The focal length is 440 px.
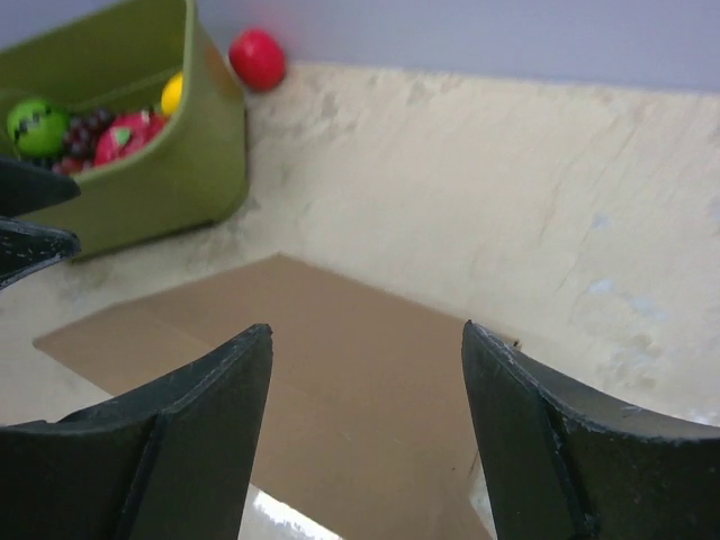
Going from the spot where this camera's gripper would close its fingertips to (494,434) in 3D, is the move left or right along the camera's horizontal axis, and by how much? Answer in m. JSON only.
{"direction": "right", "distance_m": 0.032}

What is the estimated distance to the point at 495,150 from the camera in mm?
517

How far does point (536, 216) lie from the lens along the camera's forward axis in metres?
0.47

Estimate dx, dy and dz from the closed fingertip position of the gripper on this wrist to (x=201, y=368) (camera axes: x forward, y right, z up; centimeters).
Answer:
(-4.7, -3.7, -0.3)

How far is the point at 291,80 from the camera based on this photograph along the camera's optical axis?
25.72 inches

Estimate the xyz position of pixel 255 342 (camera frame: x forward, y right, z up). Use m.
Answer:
(0.126, -0.032, -0.019)

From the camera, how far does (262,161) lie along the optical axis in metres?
0.61

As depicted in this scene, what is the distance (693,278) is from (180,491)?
1.557 feet

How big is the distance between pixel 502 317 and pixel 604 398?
373 millimetres

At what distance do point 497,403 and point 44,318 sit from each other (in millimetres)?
700

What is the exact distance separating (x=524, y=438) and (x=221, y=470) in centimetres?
6.5

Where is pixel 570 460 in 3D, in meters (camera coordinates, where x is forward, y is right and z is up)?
(0.068, 0.031, -0.028)

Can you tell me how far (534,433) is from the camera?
8.1 centimetres

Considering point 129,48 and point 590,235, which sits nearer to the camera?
point 590,235

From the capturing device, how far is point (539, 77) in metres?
0.54

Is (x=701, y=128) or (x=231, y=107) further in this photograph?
(x=231, y=107)

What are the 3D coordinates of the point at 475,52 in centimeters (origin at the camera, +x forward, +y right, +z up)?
(53.9, 13.1, 27.6)

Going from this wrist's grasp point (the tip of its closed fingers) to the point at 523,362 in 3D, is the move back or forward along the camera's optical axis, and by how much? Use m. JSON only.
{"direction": "back", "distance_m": 0.045}

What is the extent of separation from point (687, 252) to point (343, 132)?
0.41 metres

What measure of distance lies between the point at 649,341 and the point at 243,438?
1.335 ft

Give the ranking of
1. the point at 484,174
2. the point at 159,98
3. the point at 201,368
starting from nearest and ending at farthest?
1. the point at 201,368
2. the point at 484,174
3. the point at 159,98

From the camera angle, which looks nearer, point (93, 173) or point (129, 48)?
point (93, 173)

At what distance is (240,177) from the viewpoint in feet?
1.85

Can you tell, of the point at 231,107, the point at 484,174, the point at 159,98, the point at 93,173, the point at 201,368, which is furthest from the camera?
the point at 159,98

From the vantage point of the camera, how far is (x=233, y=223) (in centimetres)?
58.1

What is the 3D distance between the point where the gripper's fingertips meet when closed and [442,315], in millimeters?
309

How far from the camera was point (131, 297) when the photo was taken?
0.58 meters
